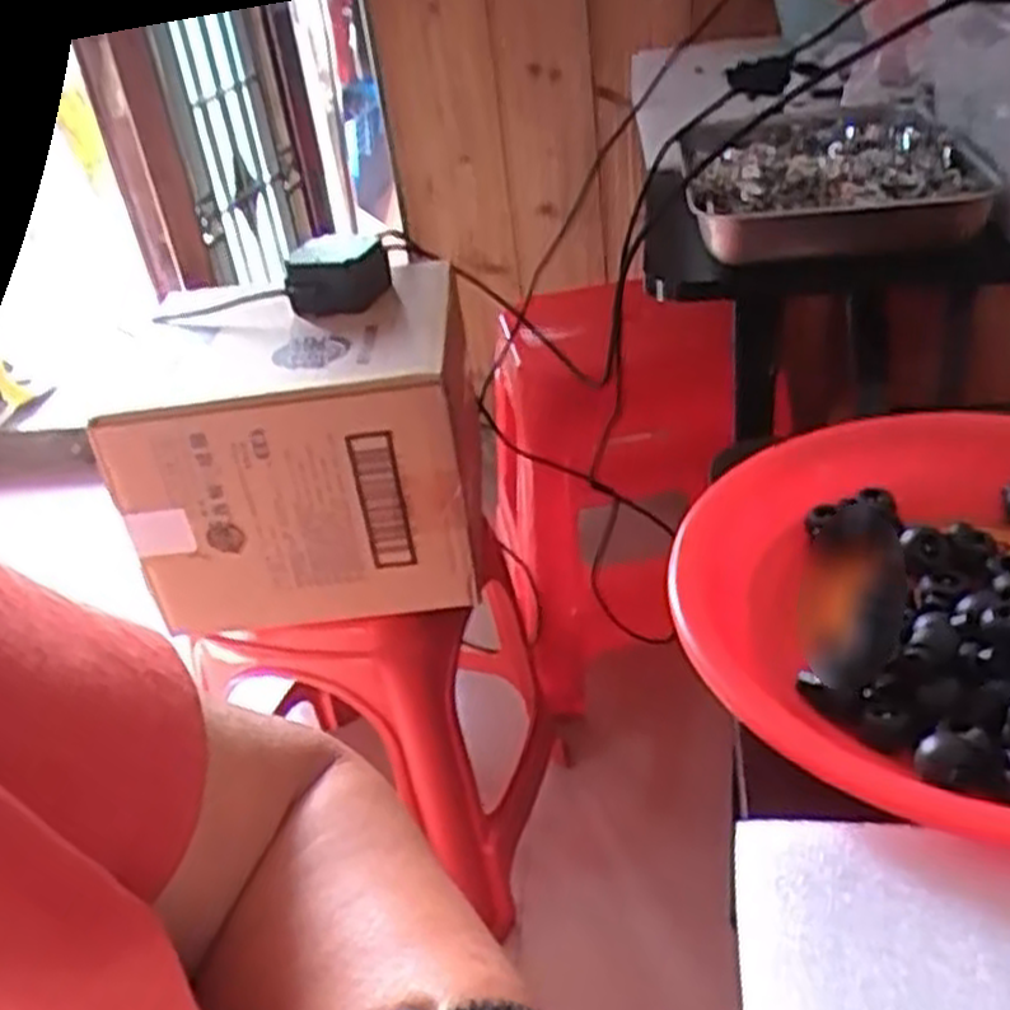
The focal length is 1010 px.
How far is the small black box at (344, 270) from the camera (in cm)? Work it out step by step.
Edge pixels: (284, 277), (392, 277)
Physical size: about 9.5 cm
Apparent size = 392 - 284 = 108 px
Depth = focal length * physical size / apparent size = 1010 * 9.5 / 108 = 88.8 cm
